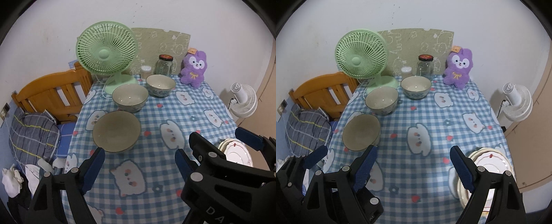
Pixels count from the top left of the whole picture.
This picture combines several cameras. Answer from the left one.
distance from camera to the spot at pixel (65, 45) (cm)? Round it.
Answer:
Approx. 36 centimeters.
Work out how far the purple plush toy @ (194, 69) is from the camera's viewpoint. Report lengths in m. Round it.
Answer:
Approx. 0.45 meters.
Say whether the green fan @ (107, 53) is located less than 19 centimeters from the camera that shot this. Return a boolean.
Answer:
False
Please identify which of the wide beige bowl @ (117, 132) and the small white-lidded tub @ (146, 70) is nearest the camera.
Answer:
The wide beige bowl.
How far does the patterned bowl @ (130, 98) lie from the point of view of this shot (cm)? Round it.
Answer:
Approx. 40 centimeters.
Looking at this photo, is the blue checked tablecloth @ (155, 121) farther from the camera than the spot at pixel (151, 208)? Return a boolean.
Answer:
True
